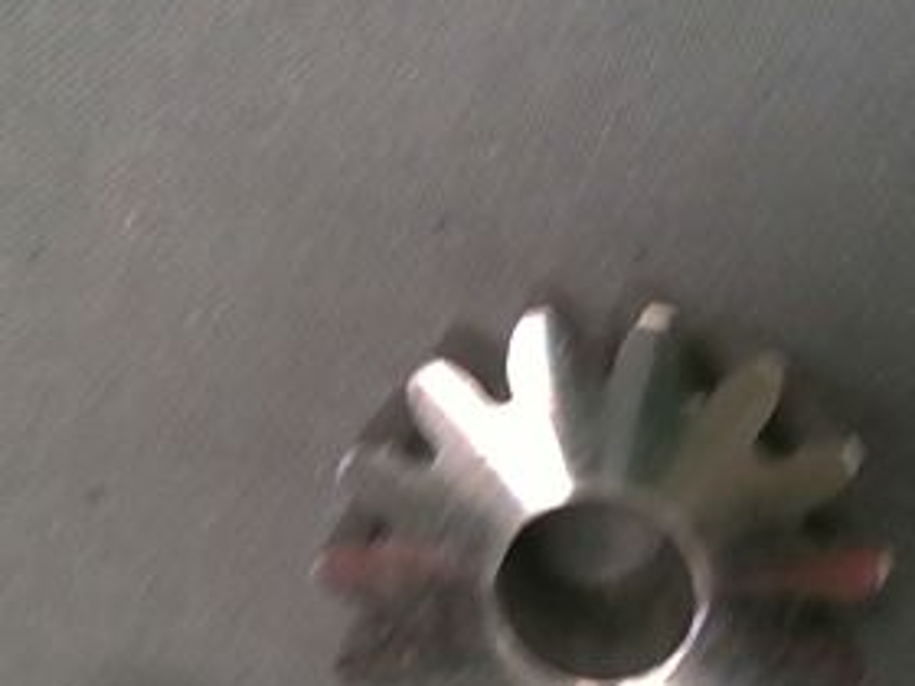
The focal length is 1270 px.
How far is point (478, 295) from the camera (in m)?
0.11
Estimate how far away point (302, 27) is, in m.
0.11
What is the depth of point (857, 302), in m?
0.11
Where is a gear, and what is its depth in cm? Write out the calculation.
Location: (596, 586)
Endpoints: (346, 454), (822, 670)
Span in pixels = sqrt((822 - 346)**2 + (670 - 454)**2) = 523 px
Real span ~ 4.1 cm
Depth = focal length * real span / span in pixels = 1270 * 4.1 / 523 = 10.0 cm
